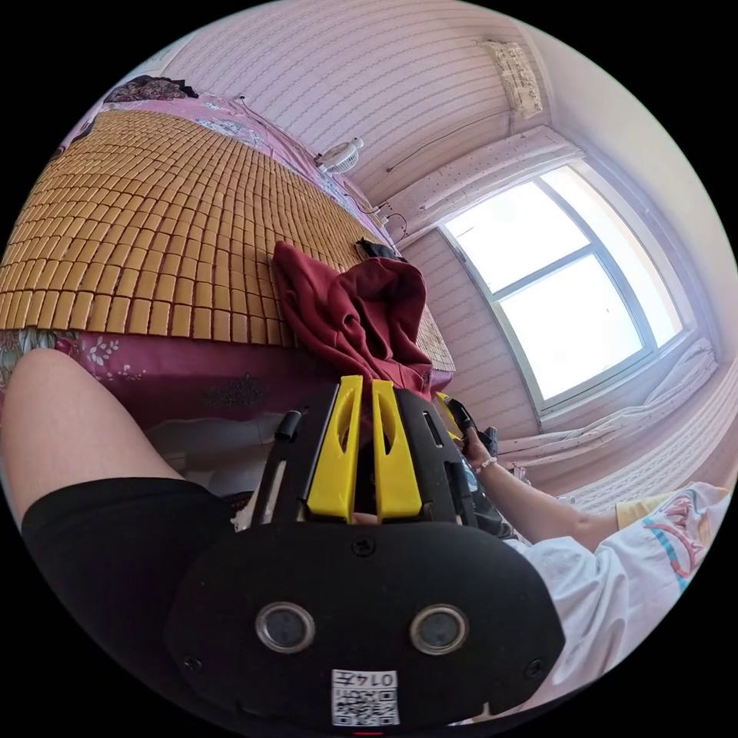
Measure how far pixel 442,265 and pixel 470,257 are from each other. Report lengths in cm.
approximately 39.4 cm
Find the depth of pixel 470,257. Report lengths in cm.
approximately 222.6 cm
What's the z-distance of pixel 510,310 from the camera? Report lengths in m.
approximately 2.052 m
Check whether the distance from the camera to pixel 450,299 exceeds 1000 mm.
yes
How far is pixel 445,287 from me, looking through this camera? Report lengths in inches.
approximately 89.5 in
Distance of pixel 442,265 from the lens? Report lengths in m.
approximately 2.283 m
